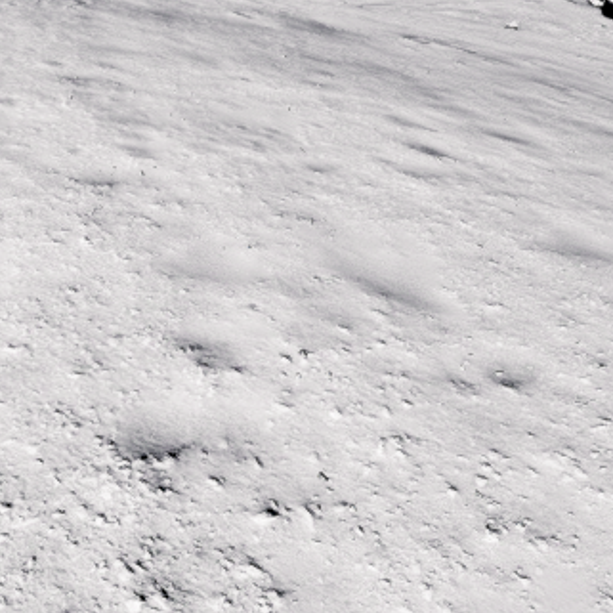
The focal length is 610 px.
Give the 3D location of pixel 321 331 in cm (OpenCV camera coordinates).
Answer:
(10, 22, 514)

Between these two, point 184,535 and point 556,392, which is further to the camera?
point 556,392

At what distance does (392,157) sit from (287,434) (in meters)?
5.83

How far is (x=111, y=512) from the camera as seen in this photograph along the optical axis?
3259 millimetres

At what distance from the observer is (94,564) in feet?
9.73

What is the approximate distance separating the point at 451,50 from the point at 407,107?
663cm

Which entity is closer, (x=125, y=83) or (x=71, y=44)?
(x=125, y=83)

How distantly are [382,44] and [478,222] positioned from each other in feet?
33.8

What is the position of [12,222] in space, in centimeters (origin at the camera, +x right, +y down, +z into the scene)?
(-295, -85, 589)

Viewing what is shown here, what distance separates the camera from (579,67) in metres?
18.5

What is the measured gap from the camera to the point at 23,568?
9.39 feet

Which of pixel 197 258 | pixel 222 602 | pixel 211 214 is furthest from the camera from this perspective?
pixel 211 214

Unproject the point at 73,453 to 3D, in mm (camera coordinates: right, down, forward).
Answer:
(-1461, 918, 3573)

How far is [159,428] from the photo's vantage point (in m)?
3.88

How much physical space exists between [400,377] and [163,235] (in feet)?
9.15

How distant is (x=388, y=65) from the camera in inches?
564

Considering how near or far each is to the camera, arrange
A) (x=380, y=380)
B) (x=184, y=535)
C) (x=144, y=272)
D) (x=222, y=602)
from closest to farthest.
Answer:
1. (x=222, y=602)
2. (x=184, y=535)
3. (x=380, y=380)
4. (x=144, y=272)

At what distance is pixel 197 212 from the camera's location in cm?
665

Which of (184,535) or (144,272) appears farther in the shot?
(144,272)

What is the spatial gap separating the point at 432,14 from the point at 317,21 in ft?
31.5

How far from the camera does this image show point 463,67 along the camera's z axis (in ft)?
50.6

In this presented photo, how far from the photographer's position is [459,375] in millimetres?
4948

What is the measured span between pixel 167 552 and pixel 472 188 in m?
6.59
